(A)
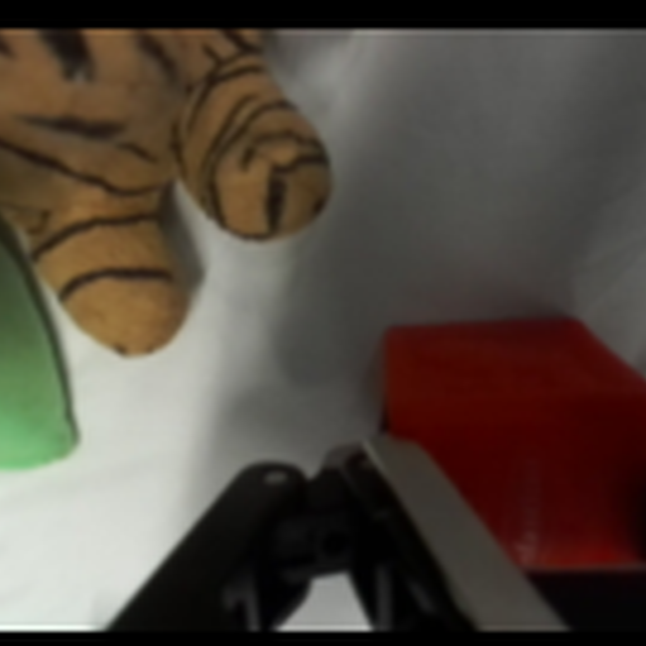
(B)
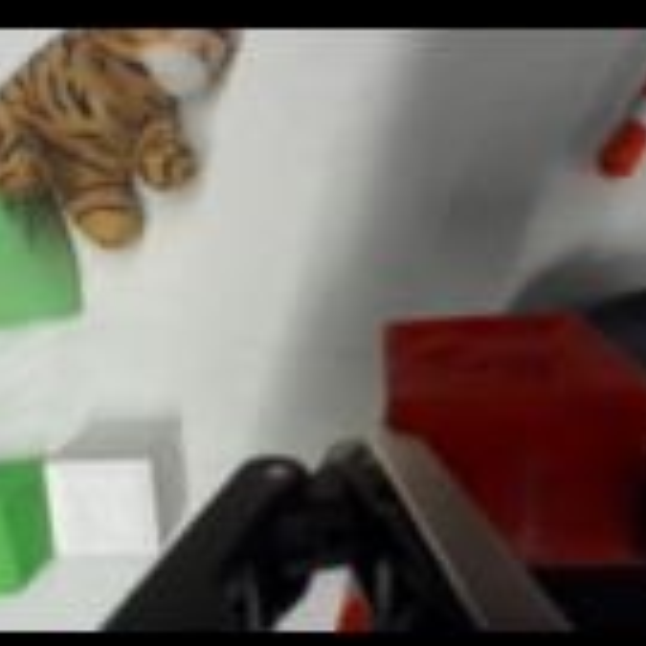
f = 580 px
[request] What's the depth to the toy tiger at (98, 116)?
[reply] 250 mm
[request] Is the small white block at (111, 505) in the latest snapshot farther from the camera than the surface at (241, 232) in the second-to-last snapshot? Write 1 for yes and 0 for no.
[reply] 1
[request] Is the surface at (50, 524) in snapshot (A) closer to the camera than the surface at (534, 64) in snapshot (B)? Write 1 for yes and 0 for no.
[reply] 1
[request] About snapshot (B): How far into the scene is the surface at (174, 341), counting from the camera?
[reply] 346 mm
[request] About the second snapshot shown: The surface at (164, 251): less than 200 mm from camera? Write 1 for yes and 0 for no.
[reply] 0
